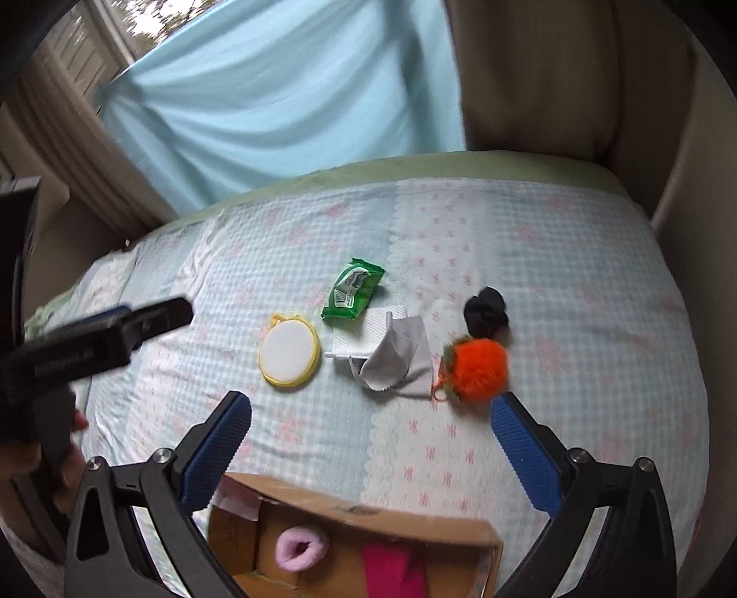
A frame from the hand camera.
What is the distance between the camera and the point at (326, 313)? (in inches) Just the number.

16.4

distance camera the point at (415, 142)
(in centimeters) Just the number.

75.1

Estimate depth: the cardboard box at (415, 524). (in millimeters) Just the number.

222

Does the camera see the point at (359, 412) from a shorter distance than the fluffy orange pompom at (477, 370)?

nope

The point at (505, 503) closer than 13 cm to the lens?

nope

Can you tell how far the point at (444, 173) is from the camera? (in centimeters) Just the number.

50.8

